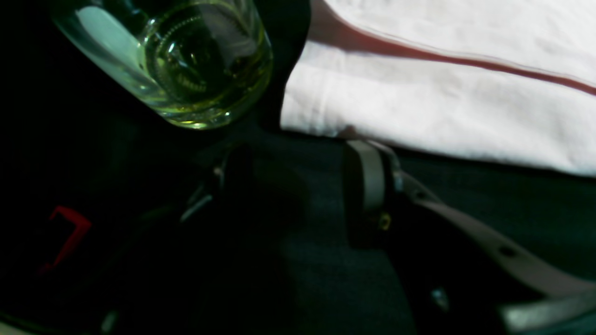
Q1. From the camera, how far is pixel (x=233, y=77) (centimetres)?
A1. About 16.7cm.

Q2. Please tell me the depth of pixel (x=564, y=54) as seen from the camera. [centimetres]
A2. About 14.3cm.

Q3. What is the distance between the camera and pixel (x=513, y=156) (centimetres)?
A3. About 13.2cm.

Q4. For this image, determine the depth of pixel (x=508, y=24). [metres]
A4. About 0.157m.

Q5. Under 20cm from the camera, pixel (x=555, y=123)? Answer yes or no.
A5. Yes.

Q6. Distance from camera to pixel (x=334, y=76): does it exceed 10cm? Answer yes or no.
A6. Yes.

